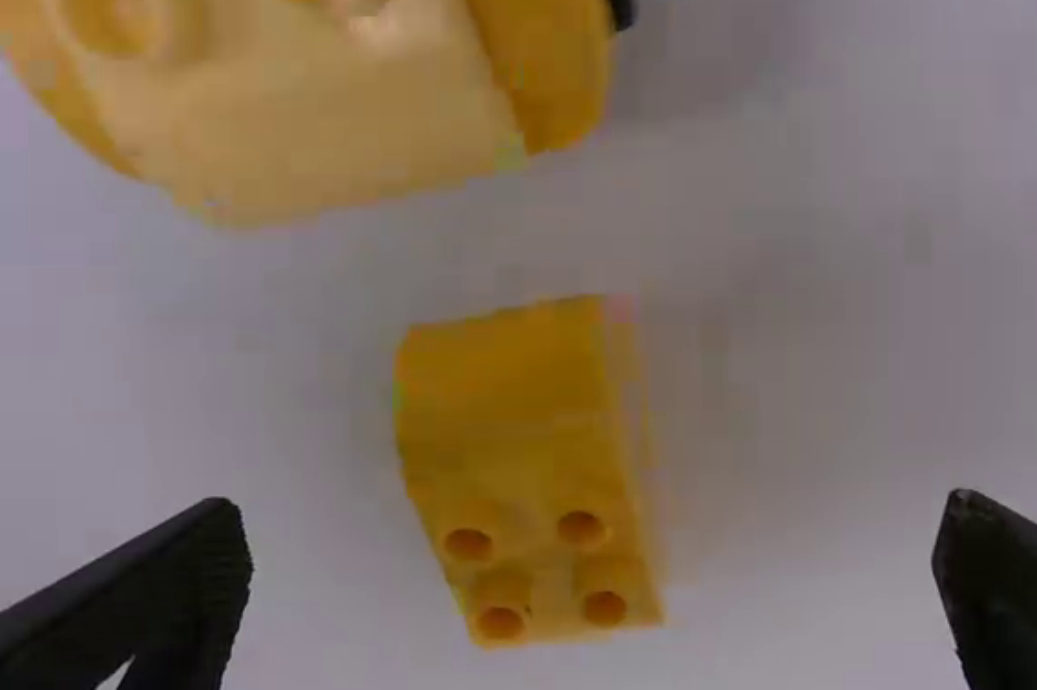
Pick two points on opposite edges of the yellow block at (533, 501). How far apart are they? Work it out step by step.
Real size ~ 5.2 cm
Edges: (501, 312), (557, 638)
Size in pixels = sqrt((557 - 501)**2 + (638 - 312)**2) = 331 px
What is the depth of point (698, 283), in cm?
11.1
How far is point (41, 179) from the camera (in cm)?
10.5
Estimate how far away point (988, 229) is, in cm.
10.6
